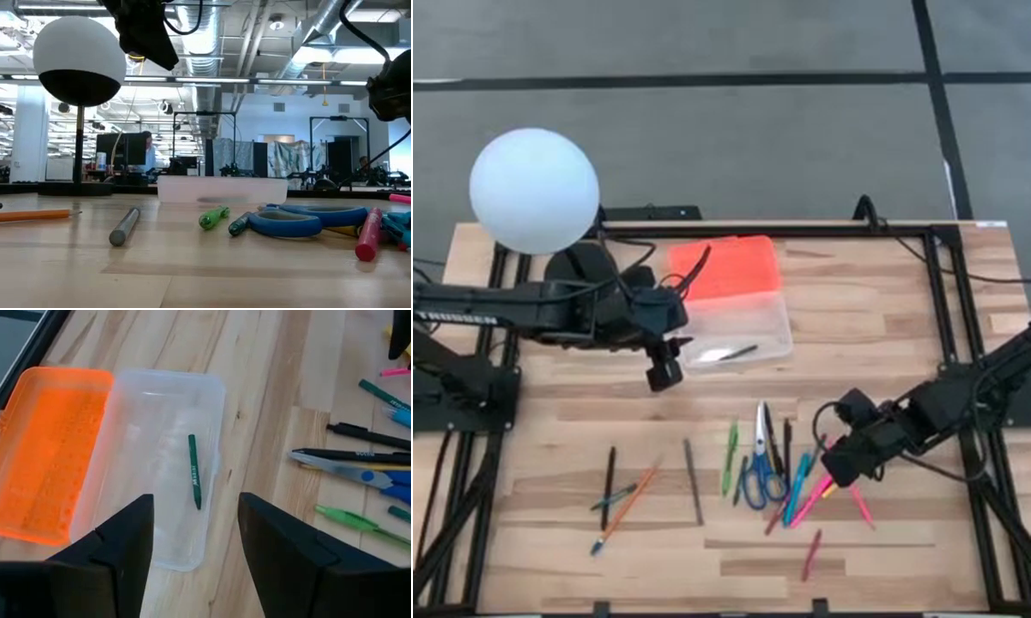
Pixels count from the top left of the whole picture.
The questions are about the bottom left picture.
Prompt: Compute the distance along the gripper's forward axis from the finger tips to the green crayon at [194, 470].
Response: Estimated 8.2 inches.

